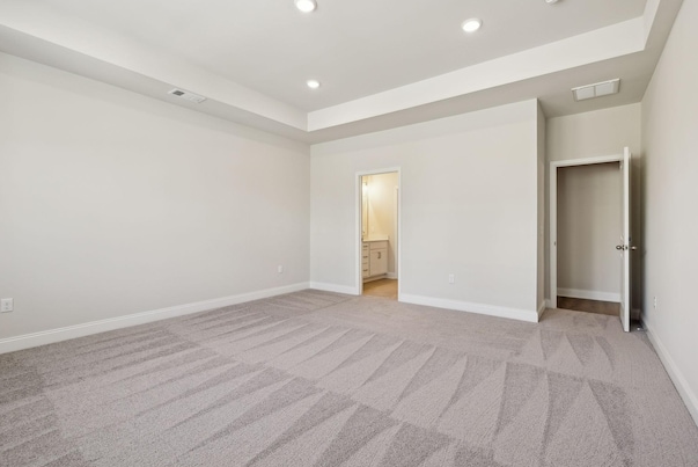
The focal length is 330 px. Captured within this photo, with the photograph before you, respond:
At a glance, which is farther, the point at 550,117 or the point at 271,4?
the point at 550,117

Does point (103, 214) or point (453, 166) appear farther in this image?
point (453, 166)

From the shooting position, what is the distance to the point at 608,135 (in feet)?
13.6

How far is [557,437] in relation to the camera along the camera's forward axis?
1.69 metres

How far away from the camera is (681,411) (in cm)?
191

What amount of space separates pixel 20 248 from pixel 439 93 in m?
4.55

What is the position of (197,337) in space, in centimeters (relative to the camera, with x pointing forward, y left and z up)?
(334, 154, -106)

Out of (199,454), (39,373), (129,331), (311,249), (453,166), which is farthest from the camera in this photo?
(311,249)

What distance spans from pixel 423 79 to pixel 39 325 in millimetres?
4798

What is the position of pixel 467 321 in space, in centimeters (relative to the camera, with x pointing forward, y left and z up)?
(386, -142, -106)

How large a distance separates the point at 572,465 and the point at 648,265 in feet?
9.69

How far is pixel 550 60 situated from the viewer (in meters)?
3.17

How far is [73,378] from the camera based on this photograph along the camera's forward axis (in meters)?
2.46

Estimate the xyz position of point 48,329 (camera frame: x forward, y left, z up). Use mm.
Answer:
(3192, 2896, -927)

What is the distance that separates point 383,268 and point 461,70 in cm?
455

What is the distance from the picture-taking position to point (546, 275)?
4516 millimetres

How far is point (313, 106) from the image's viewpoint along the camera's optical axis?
4894 millimetres

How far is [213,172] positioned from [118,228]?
137 cm

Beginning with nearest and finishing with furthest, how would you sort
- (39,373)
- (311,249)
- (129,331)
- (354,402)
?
1. (354,402)
2. (39,373)
3. (129,331)
4. (311,249)

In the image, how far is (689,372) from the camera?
6.61 ft

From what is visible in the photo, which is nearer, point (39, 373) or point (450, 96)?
point (39, 373)

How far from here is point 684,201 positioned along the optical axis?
85.3 inches

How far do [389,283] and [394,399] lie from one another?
15.7ft
